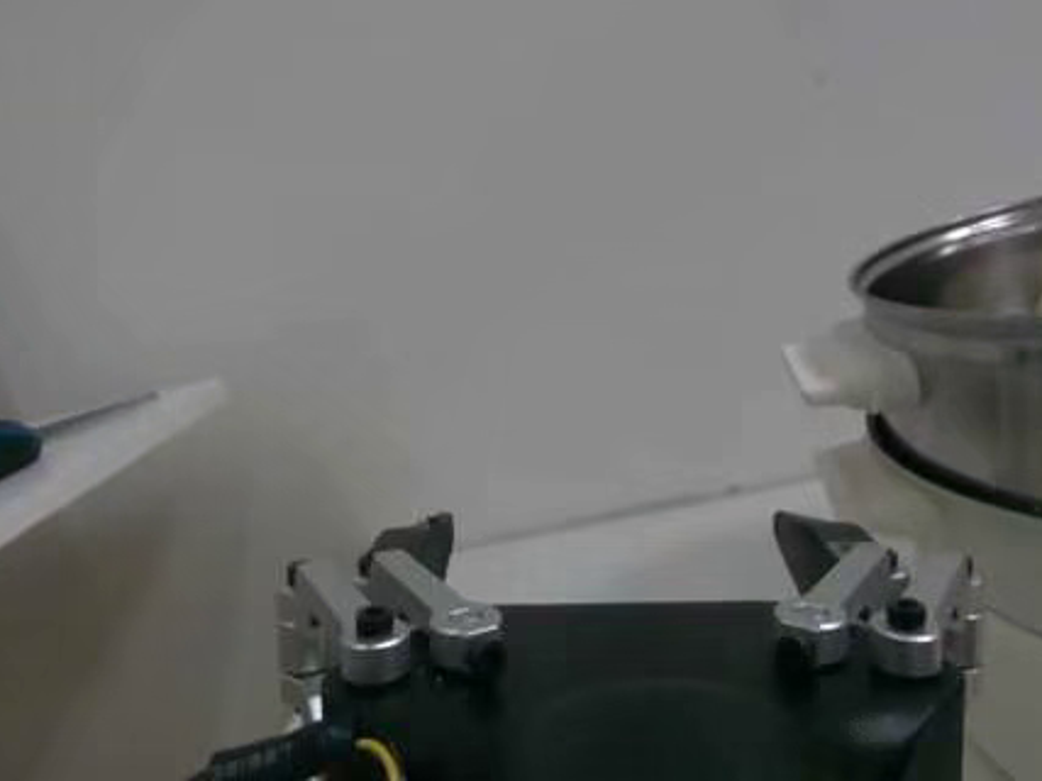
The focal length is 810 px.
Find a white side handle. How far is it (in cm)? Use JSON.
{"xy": [850, 369], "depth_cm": 33.7}
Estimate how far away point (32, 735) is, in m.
0.834
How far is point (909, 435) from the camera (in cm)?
34.1
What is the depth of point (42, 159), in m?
0.701
